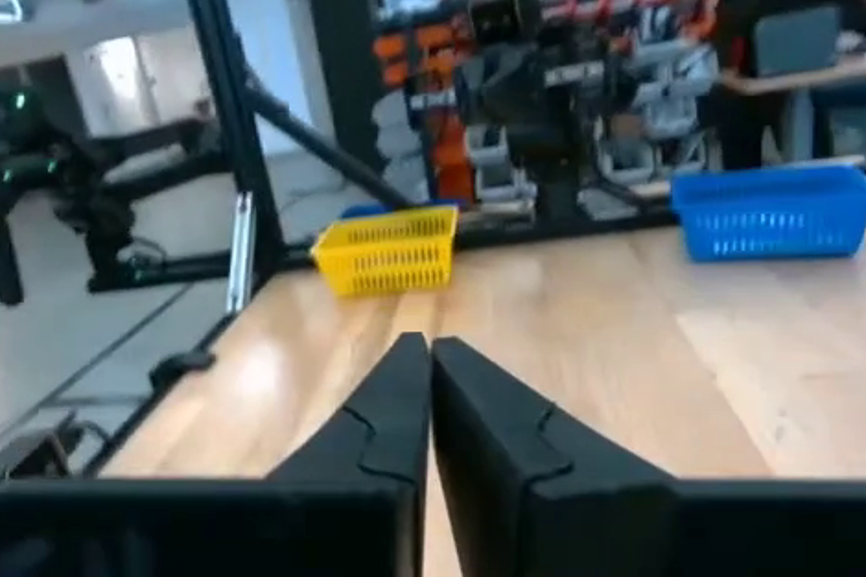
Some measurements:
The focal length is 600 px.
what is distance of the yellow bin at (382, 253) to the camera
approx. 0.622 meters
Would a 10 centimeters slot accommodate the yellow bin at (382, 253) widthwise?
no
